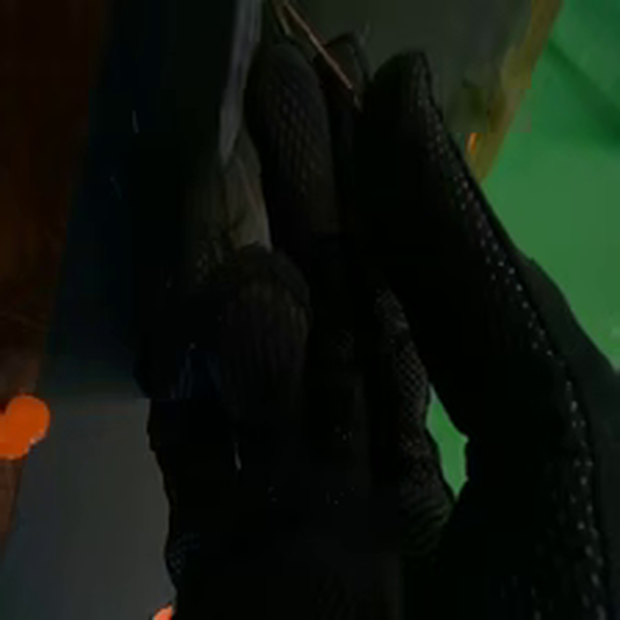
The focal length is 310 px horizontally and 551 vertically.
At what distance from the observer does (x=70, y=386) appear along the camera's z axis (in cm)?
10.0

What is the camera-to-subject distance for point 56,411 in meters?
0.100

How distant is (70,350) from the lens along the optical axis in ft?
0.311

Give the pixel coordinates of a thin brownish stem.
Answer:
(314, 45)
